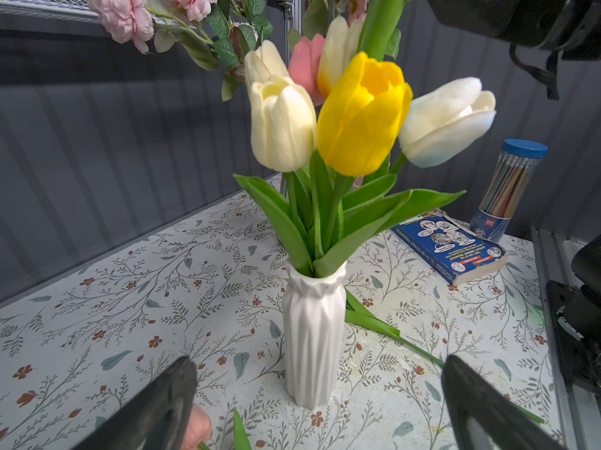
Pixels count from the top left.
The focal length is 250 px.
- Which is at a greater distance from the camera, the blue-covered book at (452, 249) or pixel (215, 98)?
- Pixel (215, 98)
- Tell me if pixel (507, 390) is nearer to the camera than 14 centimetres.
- No
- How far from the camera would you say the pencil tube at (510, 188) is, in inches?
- Around 17.8 inches
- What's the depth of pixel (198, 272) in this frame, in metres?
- Around 0.466 metres
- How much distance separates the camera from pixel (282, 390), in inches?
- Around 11.9 inches
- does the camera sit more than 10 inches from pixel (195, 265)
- Yes
